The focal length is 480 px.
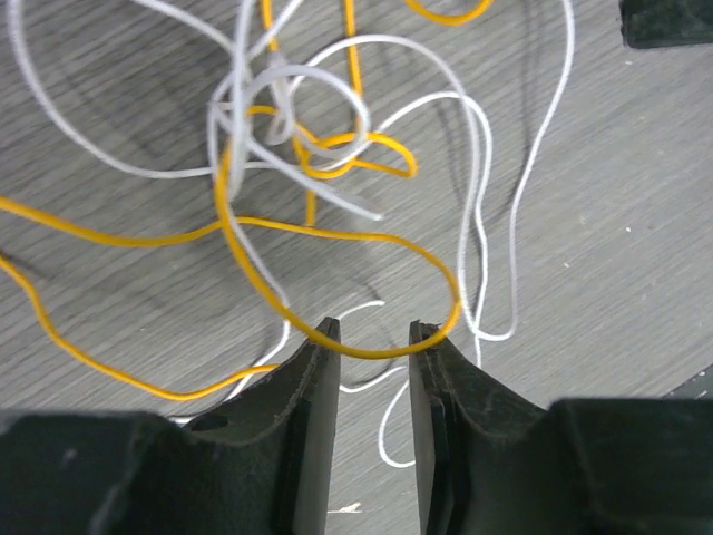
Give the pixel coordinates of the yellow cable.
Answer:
[308,231]

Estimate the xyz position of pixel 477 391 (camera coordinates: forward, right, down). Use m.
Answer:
(0.086, 0.022, 0.023)

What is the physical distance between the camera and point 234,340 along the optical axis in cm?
17.3

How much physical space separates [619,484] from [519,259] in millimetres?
179

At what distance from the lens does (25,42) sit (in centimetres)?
11.2

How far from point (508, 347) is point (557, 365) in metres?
0.043

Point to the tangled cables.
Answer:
(285, 89)

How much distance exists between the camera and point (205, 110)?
5.16 inches

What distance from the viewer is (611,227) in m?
0.210

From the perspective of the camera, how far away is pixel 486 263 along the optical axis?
0.195m

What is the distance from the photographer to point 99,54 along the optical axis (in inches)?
4.60

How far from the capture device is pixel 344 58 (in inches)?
5.33

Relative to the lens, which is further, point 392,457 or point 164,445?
point 392,457

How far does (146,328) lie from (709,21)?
17.3 cm

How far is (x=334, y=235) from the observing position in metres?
0.162

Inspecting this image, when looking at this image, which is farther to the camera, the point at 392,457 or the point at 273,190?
the point at 392,457

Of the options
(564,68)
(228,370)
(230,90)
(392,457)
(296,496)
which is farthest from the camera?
(392,457)

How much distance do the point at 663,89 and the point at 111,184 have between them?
19.7cm

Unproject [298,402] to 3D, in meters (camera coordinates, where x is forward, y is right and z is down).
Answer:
(0.083, -0.010, 0.023)
